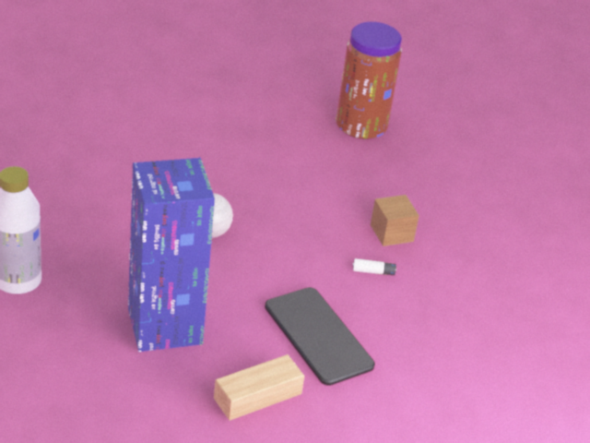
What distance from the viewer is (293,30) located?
1957 millimetres

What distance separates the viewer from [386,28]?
5.589 ft

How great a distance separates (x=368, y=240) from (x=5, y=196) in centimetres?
45.1

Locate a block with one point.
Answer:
[258, 387]

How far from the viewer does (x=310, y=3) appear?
202.6 centimetres

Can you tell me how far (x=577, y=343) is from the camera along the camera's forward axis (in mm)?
1490

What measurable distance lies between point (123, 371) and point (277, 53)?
0.678m

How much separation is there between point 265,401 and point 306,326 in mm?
127

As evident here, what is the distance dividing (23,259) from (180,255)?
0.205m

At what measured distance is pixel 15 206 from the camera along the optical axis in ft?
4.554

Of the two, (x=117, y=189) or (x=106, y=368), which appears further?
(x=117, y=189)

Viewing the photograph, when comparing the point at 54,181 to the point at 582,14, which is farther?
the point at 582,14

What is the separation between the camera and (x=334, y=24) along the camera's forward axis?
1.984 meters

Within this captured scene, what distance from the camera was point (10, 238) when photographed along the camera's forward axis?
140.6 centimetres

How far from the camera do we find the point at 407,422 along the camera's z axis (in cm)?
136.9

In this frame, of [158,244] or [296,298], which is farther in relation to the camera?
[296,298]

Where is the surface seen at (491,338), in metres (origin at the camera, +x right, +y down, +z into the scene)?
(0.224, 0.133, 1.482)

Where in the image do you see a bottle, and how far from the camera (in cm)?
(18, 233), 140.3 cm

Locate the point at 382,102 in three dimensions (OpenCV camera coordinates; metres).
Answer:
(0.115, -0.156, 1.719)
